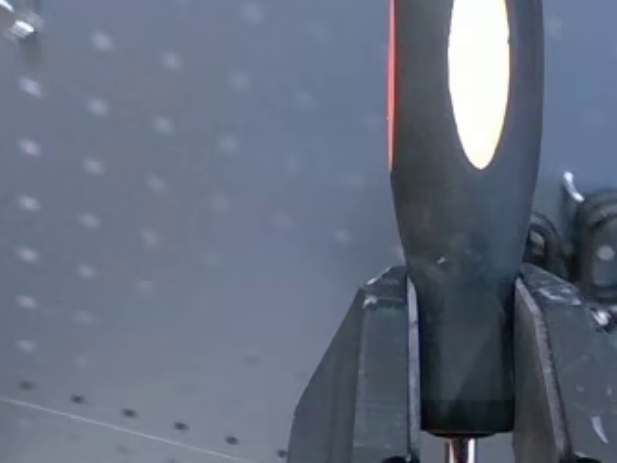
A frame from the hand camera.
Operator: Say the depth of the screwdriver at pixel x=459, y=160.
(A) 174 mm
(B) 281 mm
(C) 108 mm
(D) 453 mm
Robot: C
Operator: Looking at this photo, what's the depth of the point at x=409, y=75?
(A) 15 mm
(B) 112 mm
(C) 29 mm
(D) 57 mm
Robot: B
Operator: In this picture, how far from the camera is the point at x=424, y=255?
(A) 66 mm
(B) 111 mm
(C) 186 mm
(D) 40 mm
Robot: B
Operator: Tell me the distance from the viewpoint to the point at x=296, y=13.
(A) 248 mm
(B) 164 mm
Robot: A
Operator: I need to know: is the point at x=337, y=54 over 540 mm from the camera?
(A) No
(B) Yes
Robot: A
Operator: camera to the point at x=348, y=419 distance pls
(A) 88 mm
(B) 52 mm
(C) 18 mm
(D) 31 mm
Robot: A
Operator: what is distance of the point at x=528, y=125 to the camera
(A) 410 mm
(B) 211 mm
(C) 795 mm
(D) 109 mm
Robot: D
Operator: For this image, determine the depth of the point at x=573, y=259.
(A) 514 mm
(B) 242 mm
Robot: B
